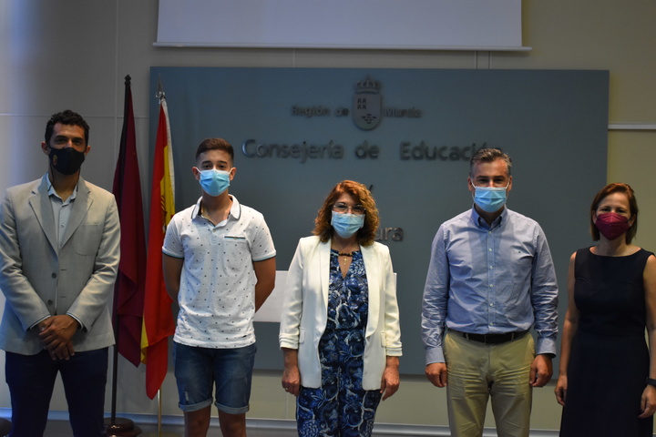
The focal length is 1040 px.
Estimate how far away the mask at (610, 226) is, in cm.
420.0
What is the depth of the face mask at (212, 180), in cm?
425.0
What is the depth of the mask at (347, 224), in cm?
400.0
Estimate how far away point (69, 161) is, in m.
3.925
